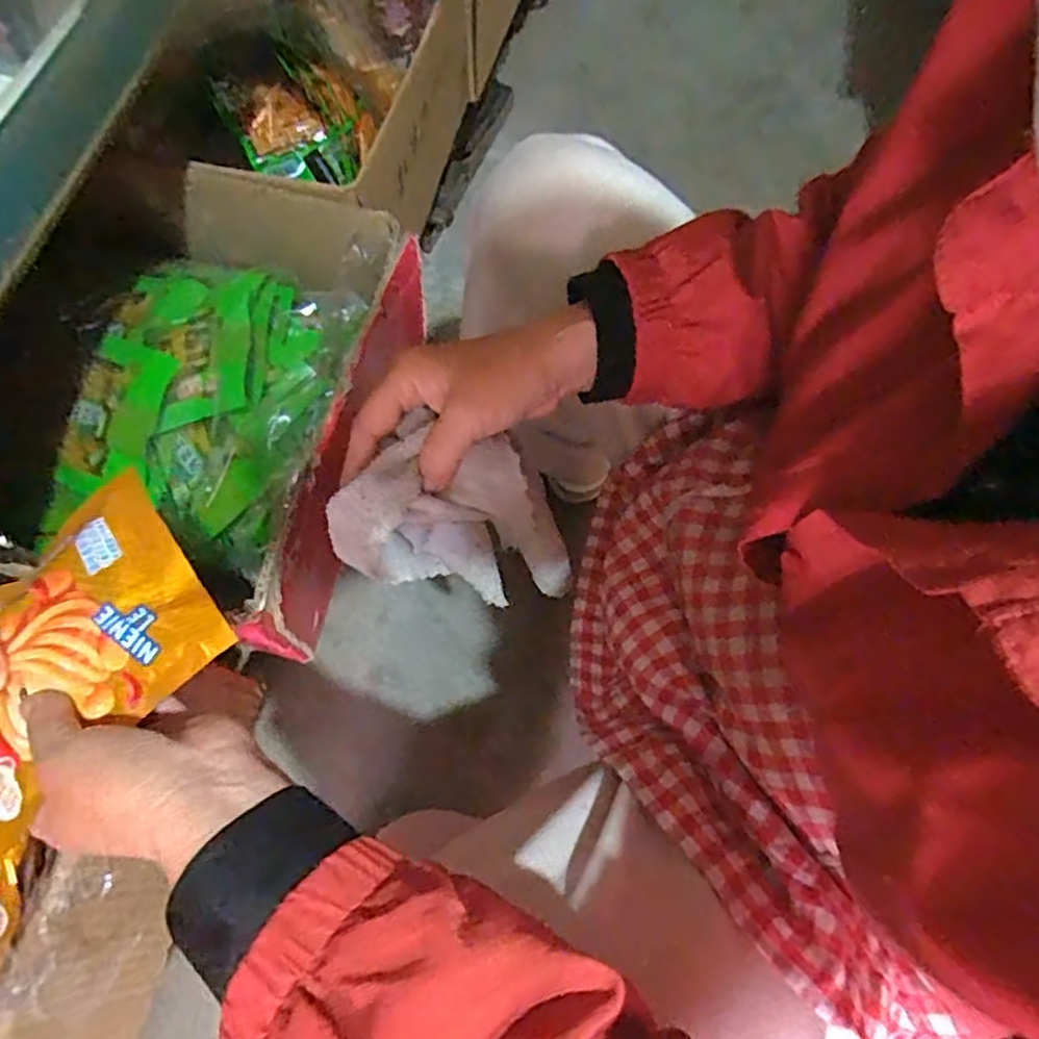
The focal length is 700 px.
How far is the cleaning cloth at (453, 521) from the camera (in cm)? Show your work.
Opposite edges: (326, 516), (554, 518)
Physical span ≈ 13.5 cm
Span in the image = √((554 − 326)² + (518 − 516)²) = 228 px
Distance = focal length × physical span ÷ span in the image = 700 × 13.5 ÷ 228 = 41.4 cm
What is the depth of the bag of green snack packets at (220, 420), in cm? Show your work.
Opposite edges: (284, 280), (193, 559)
Physical span ≈ 21.9 cm
Span in the image = √((284 − 193)² + (559 − 280)²) = 293 px
Distance = focal length × physical span ÷ span in the image = 700 × 21.9 ÷ 293 = 52.3 cm
